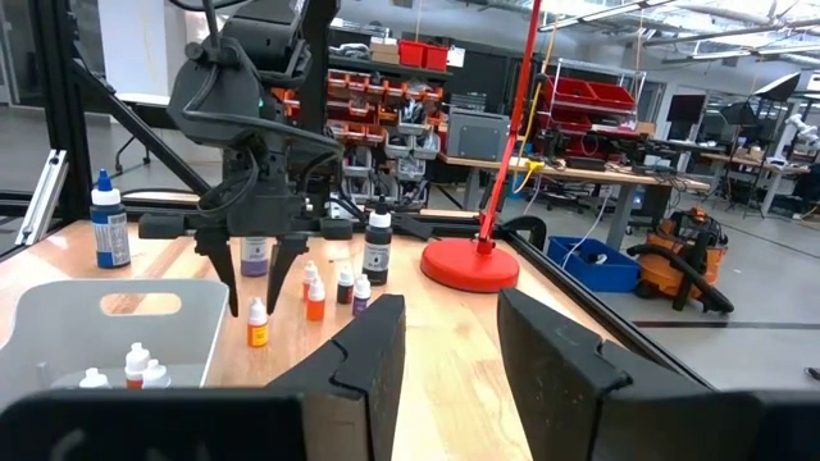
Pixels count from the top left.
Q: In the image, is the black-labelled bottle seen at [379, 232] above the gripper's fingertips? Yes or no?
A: Yes.
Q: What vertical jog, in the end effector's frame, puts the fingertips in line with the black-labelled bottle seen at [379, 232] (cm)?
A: Move 13 cm down.
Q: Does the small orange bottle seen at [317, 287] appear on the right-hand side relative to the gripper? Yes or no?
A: no
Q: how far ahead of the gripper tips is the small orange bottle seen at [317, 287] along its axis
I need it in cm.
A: It's 30 cm.
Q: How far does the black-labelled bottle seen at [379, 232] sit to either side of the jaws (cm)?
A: 5 cm to the left or so.
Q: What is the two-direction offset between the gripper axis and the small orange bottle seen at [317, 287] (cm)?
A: Move 11 cm to the left and 15 cm down.
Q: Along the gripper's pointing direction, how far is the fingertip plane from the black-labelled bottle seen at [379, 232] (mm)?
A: Estimated 397 mm.
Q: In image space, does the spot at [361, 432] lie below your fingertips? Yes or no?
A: Yes.
